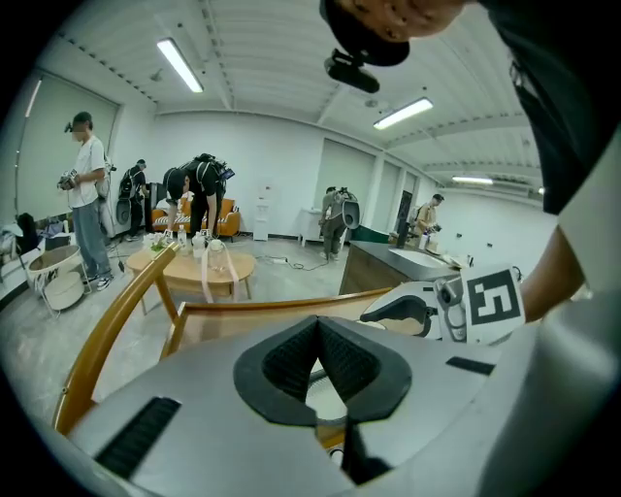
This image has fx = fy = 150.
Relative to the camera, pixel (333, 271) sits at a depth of 2.2 meters.
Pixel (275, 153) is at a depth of 2.7 meters.
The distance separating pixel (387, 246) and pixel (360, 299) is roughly 0.6 meters.
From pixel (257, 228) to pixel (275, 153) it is 1.6 meters.
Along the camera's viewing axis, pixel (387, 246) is 0.9 meters out.
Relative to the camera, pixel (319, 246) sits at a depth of 3.2 meters.
